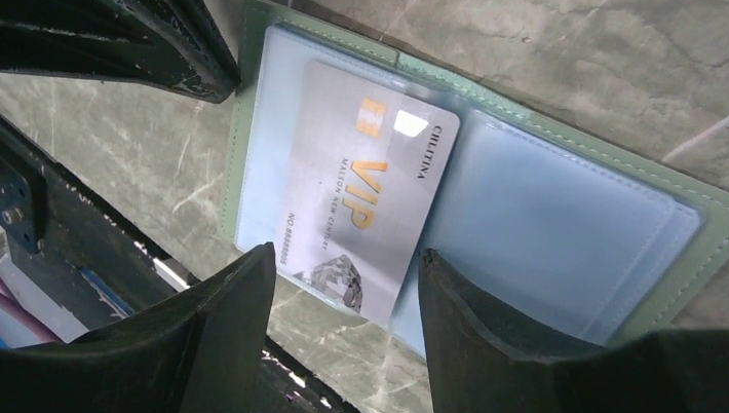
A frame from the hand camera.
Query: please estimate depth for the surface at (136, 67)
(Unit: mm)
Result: I'd say 140 mm.
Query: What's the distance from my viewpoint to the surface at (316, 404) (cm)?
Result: Roughly 22.8 cm from the viewpoint.
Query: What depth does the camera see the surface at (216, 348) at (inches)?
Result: Around 3.5 in.
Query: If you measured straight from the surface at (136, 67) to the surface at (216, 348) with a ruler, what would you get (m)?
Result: Estimated: 0.099 m.
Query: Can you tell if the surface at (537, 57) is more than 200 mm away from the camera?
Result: No.
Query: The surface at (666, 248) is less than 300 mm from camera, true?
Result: Yes.
